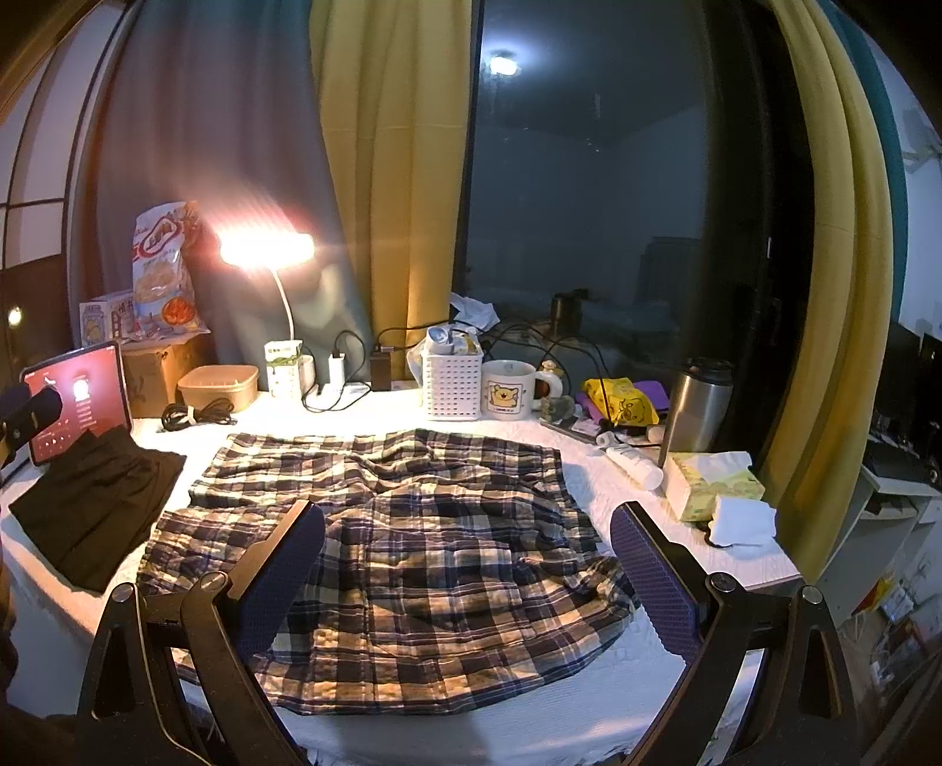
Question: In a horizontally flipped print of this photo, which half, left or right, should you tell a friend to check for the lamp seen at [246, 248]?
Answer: right

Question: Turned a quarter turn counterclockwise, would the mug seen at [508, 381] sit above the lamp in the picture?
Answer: yes

